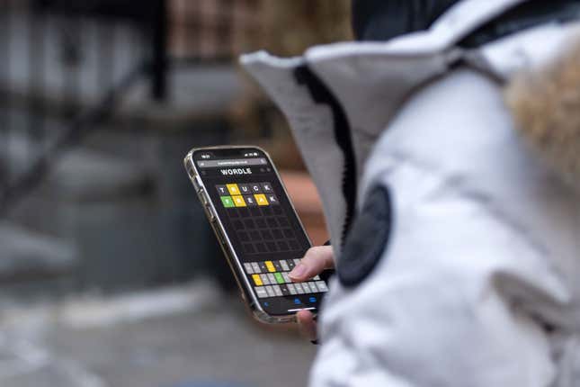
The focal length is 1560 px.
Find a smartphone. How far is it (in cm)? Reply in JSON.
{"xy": [256, 229], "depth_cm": 126.4}
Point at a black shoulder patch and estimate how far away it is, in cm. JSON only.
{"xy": [366, 238], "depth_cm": 97.2}
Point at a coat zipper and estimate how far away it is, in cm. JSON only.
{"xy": [339, 139], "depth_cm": 105.5}
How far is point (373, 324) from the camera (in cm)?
94.6
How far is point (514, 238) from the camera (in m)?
0.929
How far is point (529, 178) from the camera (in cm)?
93.9
